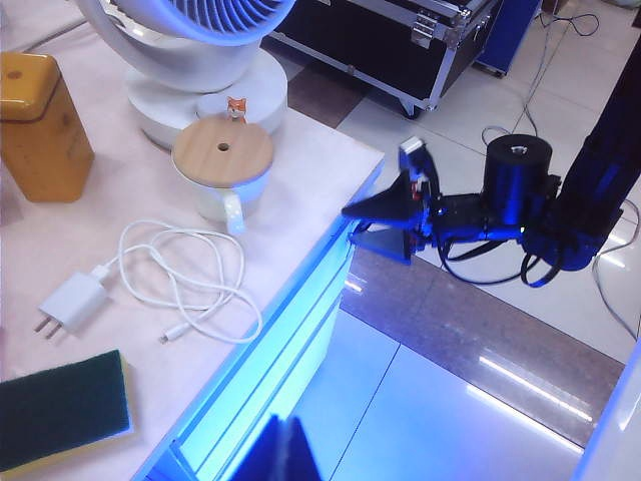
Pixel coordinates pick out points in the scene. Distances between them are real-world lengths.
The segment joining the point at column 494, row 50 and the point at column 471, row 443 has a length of 6 feet.
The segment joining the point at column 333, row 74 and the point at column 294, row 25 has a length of 1 foot.
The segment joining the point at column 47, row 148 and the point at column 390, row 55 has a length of 5 feet.
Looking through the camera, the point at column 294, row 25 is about 6 feet away.
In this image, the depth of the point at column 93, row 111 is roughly 2 feet.
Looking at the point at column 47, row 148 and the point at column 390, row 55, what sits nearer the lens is the point at column 47, row 148.
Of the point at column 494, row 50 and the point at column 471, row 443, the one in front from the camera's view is the point at column 471, row 443.
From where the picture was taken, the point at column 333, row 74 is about 7 feet away.
